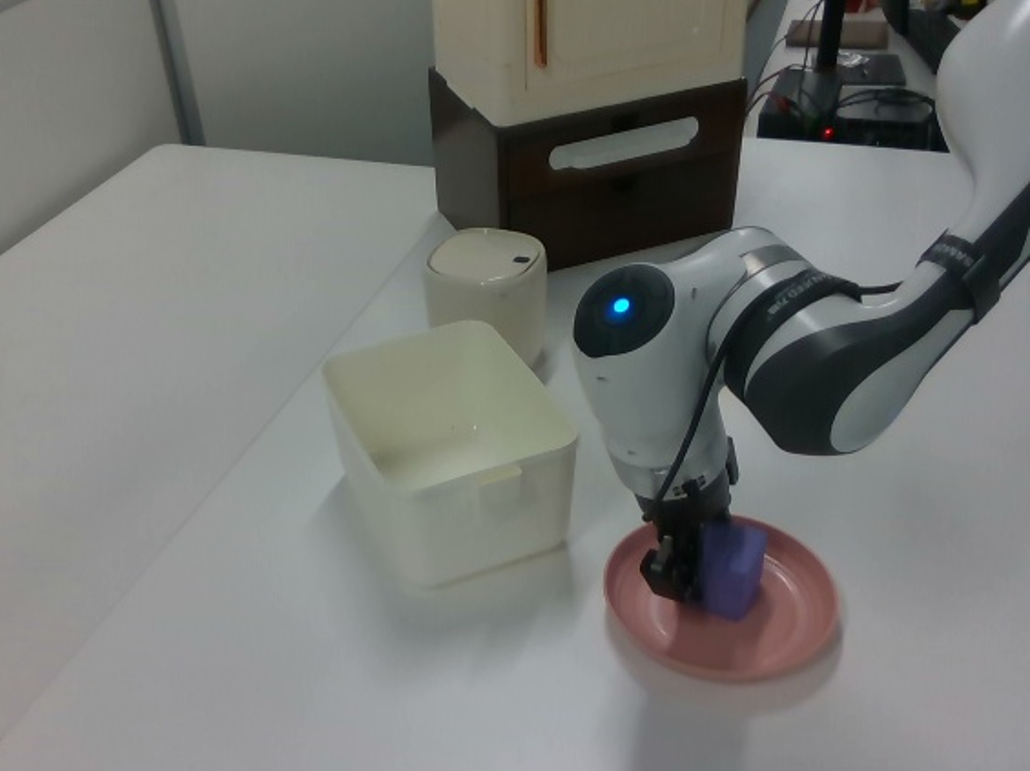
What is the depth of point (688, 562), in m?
0.910
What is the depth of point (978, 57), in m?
0.713
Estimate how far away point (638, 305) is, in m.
0.704
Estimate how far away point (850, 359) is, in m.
0.668
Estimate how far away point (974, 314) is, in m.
0.701
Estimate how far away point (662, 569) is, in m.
0.874
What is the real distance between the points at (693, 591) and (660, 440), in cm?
22.9
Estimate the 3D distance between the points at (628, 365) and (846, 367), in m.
0.130
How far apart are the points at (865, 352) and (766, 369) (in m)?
0.060
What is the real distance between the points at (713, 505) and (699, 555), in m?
0.070
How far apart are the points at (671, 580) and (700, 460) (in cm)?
13.3
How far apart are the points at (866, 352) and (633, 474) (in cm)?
19.7
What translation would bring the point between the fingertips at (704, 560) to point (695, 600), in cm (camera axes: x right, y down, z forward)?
-1.3, 3.2, -2.4
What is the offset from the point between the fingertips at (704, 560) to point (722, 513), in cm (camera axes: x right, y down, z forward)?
1.3, -4.3, -1.0
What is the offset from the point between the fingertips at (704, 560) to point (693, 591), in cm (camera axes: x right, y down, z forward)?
-1.8, 2.1, -3.9
